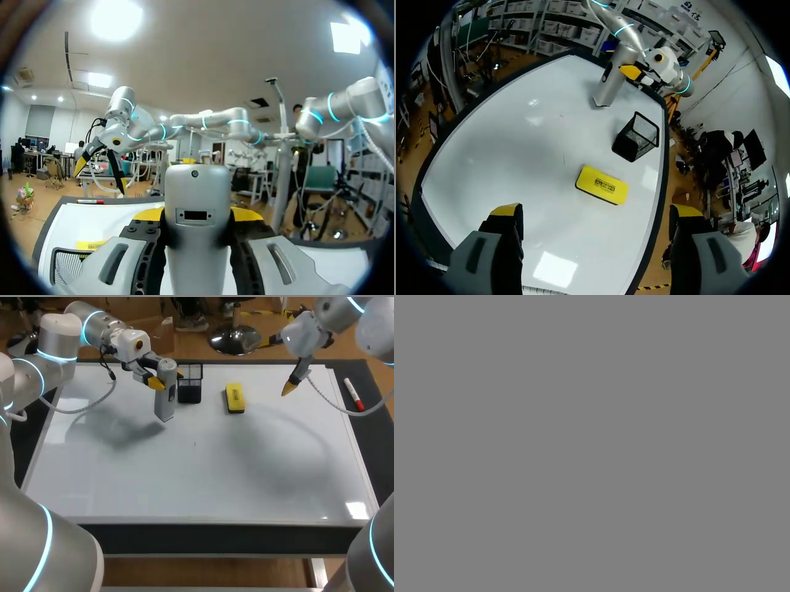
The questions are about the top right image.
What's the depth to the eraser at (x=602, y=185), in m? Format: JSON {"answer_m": 0.255}
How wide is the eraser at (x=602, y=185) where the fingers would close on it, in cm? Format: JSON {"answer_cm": 5.2}
